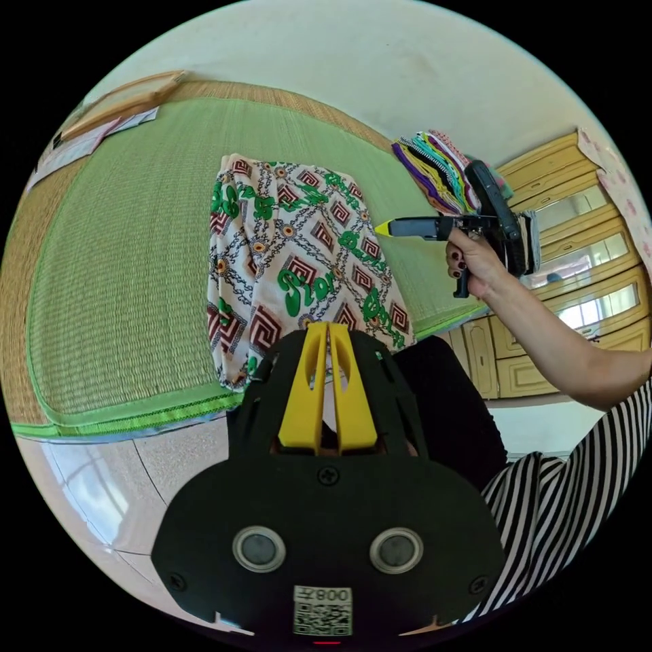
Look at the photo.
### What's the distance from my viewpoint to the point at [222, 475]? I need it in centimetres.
Around 4.4 centimetres.

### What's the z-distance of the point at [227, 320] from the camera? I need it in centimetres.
Somewhere near 20.5 centimetres.

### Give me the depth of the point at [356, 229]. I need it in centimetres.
Around 36.6 centimetres.

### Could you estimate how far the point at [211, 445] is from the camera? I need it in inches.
About 26.2 inches from the camera.

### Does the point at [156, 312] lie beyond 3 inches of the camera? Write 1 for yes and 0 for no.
1

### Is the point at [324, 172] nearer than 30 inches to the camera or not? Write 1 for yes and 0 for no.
1

